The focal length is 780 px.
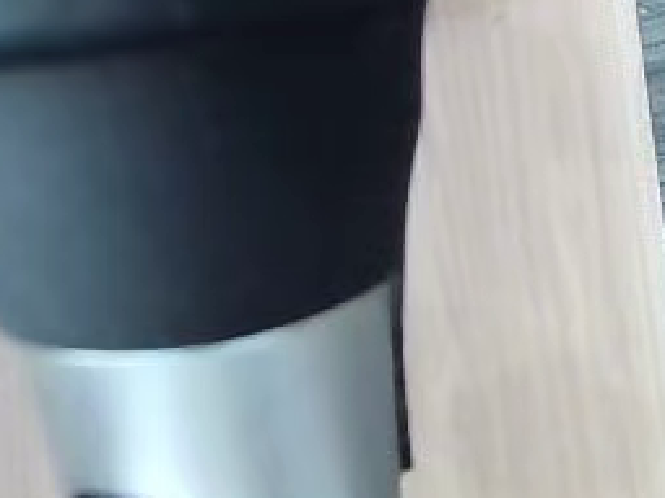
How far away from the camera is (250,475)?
67mm

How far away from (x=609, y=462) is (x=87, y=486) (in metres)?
0.577

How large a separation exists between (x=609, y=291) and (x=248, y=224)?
560mm

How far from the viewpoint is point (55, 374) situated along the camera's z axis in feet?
0.226

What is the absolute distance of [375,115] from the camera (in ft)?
0.202

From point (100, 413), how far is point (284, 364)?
0.047 ft

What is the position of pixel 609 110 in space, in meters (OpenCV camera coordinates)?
(0.213, -0.106, 0.572)

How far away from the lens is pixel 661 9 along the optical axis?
0.596 meters

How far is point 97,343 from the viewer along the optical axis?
0.214 feet

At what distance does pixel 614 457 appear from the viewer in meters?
0.579

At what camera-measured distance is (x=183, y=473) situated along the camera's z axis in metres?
0.066

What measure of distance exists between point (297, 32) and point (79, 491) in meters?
0.042

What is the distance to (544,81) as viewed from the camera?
603 mm

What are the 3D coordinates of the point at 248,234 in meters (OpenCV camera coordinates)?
(-0.006, -0.001, 0.061)

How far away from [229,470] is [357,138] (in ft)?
0.092

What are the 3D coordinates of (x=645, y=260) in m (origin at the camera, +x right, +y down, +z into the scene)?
(0.237, 0.011, 0.566)

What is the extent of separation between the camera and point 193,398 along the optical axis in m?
0.066
